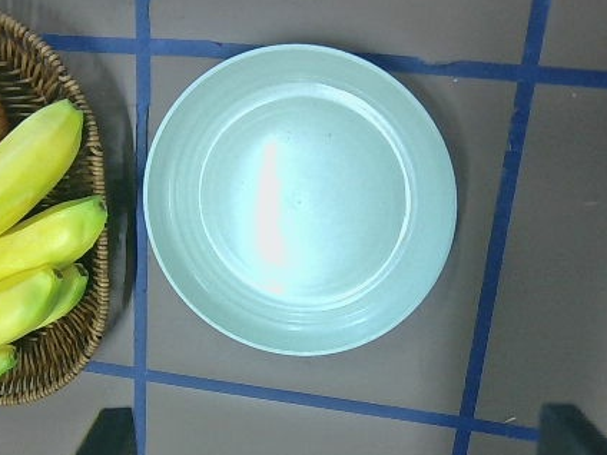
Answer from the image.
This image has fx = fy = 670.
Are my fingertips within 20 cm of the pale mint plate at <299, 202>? No.
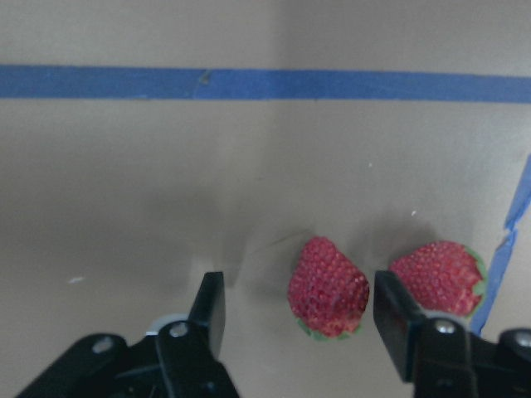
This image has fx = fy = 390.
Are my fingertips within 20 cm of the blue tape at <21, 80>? Yes.
